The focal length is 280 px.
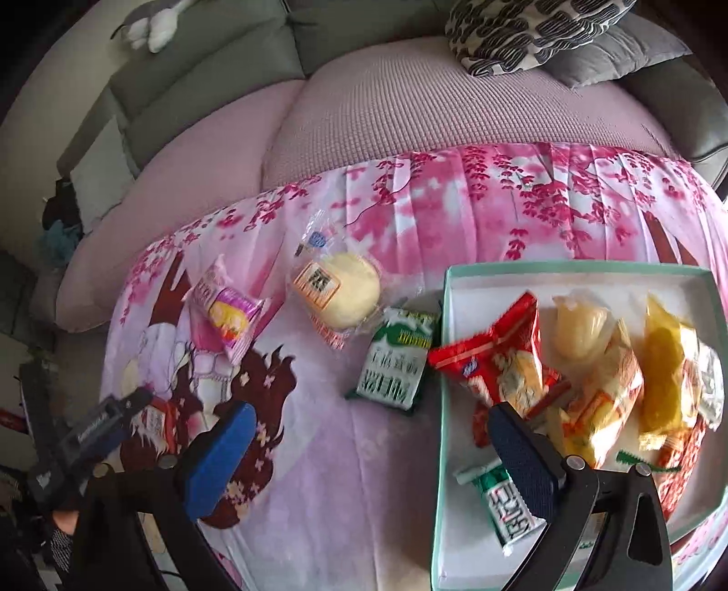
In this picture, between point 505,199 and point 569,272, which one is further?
point 505,199

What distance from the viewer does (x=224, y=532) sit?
18.2cm

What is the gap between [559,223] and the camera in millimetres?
188

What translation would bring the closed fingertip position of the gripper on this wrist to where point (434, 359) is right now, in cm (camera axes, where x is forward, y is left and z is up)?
(1.3, -3.3, 1.7)

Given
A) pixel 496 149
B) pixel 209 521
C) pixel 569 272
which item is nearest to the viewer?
pixel 569 272

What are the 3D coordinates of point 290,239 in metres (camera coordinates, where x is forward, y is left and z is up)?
(0.260, 0.077, 0.080)

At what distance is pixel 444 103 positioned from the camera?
270 mm

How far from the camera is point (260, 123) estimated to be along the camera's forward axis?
0.447 m

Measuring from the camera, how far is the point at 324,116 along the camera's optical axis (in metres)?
0.335

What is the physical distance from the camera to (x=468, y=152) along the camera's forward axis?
24.1cm

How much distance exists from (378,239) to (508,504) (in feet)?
0.715

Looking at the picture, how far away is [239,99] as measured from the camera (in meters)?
0.541

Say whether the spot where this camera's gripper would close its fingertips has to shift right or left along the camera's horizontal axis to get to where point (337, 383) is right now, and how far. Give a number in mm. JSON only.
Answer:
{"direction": "left", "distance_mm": 24}

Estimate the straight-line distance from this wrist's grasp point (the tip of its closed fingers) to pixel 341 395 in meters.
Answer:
0.074

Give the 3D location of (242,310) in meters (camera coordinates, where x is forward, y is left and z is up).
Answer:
(0.218, 0.106, 0.009)

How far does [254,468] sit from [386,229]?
0.768ft

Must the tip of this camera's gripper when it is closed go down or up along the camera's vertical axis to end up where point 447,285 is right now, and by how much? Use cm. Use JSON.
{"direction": "up", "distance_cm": 5.9}

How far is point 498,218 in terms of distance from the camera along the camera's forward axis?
0.206 m

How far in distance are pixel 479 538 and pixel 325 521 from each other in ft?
0.369

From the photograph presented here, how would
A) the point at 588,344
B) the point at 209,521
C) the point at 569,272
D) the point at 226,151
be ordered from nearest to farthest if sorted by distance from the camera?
the point at 588,344, the point at 569,272, the point at 209,521, the point at 226,151

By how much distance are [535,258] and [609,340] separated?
85 mm

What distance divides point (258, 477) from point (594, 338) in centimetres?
26.8

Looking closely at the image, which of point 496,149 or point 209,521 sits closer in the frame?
point 209,521

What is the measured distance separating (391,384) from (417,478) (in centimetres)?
6.9

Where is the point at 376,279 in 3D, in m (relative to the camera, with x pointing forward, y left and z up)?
(0.194, -0.005, 0.029)

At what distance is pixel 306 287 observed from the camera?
0.602 feet

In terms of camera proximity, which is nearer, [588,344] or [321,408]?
[588,344]
